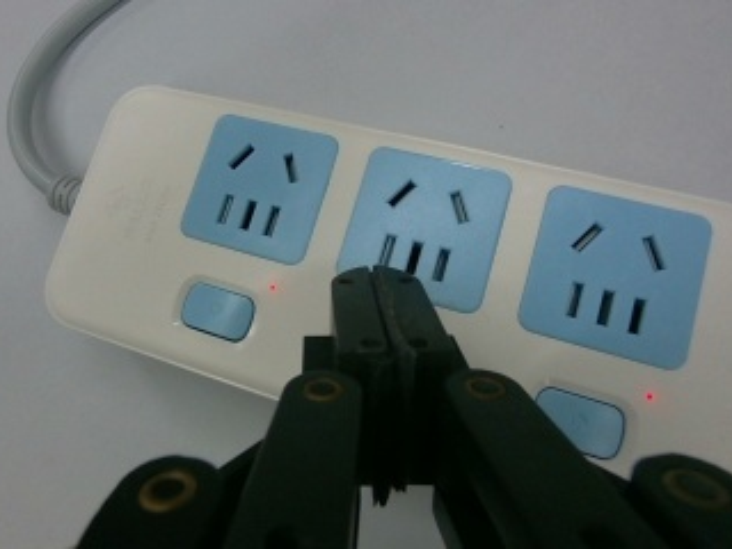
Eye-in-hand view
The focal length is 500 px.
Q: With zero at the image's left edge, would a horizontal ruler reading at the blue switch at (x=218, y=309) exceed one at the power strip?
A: No.
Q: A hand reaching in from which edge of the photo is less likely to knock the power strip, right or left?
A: Left.
